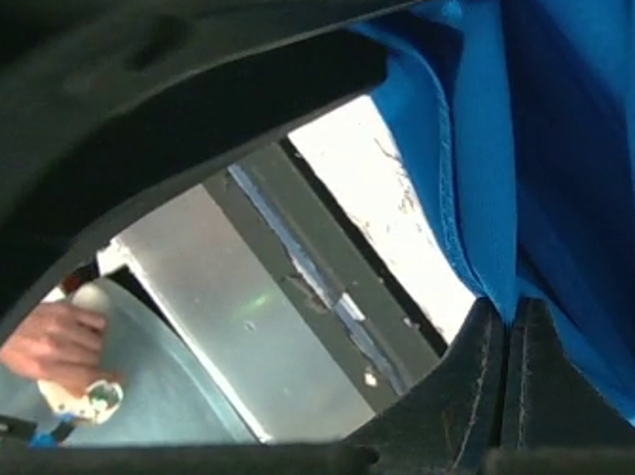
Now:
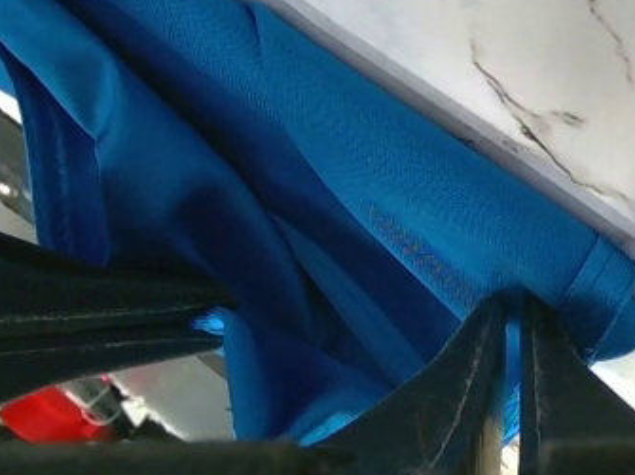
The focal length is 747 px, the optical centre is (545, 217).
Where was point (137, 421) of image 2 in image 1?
[110, 267]
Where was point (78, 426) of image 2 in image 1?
hidden
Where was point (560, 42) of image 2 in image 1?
out of view
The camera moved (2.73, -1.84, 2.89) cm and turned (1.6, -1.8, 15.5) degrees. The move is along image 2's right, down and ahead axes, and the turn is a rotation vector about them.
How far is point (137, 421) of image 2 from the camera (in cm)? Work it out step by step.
Same point in image 1: (110, 267)
Lens distortion: small
Corrected for the turn = (110, 267) rotated by (-1.6, 1.8, -15.5) degrees = (170, 397)
Shift in x = 170 - 137 = 33 px
Pixels from centre = 170 - 545 = -375 px
Depth = (focal length * move right - pixels from centre * move ahead) / shift = (747 * 2.73 - (-375) * 2.89) / 33 = (2039.31 - (-1083.75)) / 33 = 3123.06 / 33 = 94.6 cm
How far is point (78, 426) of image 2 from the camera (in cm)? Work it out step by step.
Same point in image 1: hidden, so can't triangulate
Depth ≈ 94.8 cm
